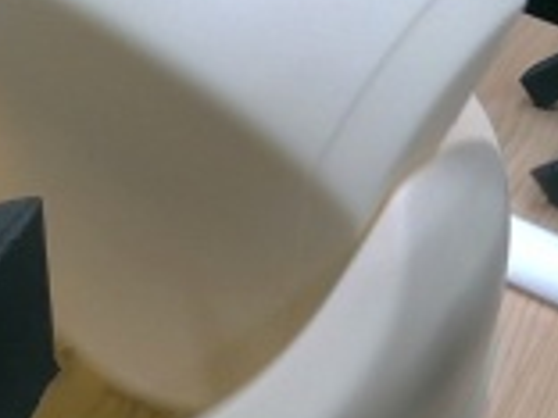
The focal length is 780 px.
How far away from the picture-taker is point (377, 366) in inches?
4.20

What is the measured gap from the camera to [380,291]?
0.110 m

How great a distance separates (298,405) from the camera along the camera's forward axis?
104mm

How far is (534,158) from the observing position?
0.416 metres

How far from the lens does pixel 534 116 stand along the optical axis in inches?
17.57

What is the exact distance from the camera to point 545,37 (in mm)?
514
